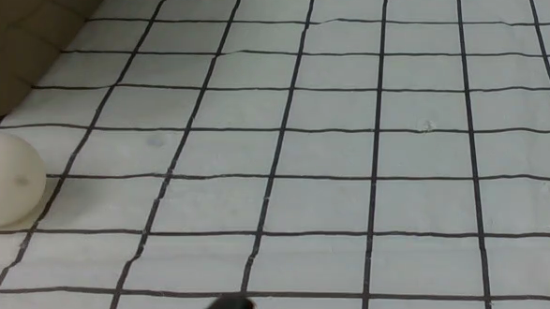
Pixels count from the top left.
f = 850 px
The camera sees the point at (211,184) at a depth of 402 millimetres.
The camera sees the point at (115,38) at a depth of 525 millimetres.
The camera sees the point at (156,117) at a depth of 452 millimetres.
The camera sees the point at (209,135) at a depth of 435 millimetres.
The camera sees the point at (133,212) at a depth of 392 millimetres.
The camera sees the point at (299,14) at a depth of 537 millimetres.
